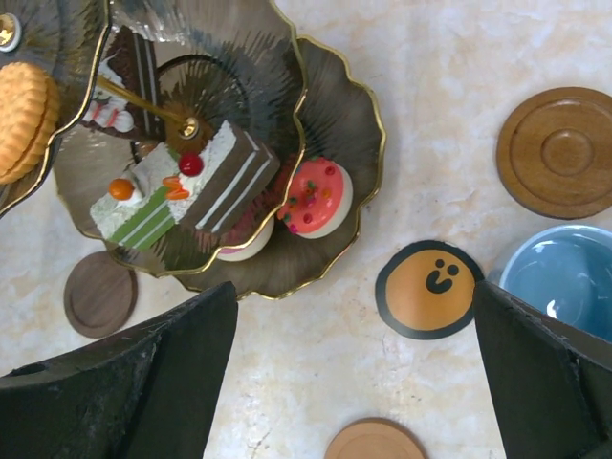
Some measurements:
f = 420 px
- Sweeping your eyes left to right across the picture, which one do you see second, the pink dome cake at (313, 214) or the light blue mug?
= the light blue mug
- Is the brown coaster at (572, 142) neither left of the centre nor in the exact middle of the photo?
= yes
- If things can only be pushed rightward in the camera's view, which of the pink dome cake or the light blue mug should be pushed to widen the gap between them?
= the light blue mug
